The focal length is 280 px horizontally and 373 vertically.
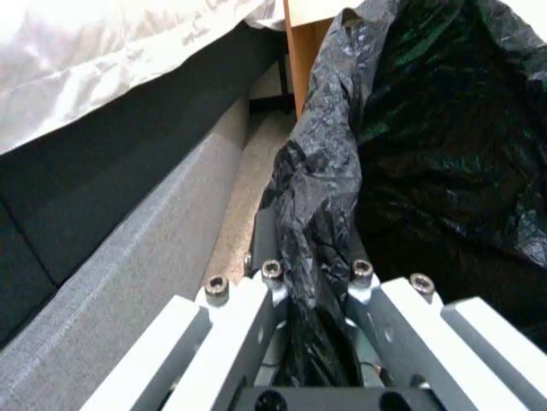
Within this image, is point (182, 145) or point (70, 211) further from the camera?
point (182, 145)

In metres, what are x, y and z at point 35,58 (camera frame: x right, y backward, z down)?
(-0.207, -0.240, -0.095)

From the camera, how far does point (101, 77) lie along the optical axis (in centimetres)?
31.2

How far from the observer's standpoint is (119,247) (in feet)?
1.22

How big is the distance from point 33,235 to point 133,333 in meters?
0.15

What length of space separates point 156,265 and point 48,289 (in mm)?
135

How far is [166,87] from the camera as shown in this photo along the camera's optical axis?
0.46 meters

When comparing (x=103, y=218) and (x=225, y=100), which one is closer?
(x=103, y=218)

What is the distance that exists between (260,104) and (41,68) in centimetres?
104.6

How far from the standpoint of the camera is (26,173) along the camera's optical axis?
28.1 cm

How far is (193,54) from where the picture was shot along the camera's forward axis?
20.40 inches

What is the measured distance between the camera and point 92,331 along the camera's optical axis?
1.038ft

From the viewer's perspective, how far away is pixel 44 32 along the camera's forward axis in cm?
24.4

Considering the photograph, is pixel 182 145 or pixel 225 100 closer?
pixel 182 145

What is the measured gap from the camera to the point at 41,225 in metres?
0.30

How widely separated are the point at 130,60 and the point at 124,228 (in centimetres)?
17.1

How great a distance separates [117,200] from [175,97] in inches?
6.79

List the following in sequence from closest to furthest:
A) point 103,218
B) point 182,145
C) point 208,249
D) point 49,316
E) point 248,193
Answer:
1. point 49,316
2. point 103,218
3. point 182,145
4. point 208,249
5. point 248,193

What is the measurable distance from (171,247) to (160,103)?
0.581 ft

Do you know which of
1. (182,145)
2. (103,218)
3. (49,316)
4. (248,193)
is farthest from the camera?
(248,193)

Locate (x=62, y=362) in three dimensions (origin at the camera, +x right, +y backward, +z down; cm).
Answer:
(-21.9, -28.7, 12.3)

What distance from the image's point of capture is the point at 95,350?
0.32m

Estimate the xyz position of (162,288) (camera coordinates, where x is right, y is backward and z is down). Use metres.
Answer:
(-0.173, -0.434, 0.098)
